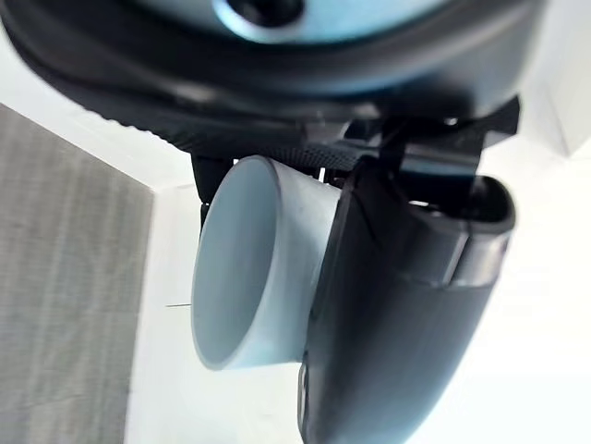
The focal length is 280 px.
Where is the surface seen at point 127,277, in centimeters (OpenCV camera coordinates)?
(-50.3, 12.9, 79.1)

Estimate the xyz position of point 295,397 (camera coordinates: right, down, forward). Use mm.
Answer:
(-30, 397, 677)

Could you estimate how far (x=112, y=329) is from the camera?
2.385ft

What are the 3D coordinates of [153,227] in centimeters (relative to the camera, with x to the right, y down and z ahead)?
(-49.4, -1.5, 90.7)

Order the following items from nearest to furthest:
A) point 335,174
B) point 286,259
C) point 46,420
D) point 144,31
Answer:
point 144,31 → point 286,259 → point 335,174 → point 46,420

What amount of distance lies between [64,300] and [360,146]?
810 millimetres

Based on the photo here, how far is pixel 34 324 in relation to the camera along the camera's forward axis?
0.57m

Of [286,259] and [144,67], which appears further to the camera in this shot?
[286,259]

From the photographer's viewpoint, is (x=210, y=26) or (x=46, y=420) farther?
(x=46, y=420)

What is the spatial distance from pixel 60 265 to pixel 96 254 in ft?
0.28

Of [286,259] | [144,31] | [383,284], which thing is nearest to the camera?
[144,31]

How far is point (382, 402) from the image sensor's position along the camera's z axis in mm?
78

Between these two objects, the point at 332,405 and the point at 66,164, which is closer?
the point at 332,405

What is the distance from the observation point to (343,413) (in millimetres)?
82

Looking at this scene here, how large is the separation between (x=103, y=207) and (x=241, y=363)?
83.1 cm

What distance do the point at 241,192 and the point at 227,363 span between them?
0.234ft

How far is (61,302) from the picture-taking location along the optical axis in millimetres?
624

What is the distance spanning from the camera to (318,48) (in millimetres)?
44

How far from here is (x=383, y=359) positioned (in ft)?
0.24

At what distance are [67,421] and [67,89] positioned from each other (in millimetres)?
827

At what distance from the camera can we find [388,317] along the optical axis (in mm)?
67

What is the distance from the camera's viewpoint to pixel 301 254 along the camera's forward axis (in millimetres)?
95

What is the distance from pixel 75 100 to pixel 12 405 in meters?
0.75
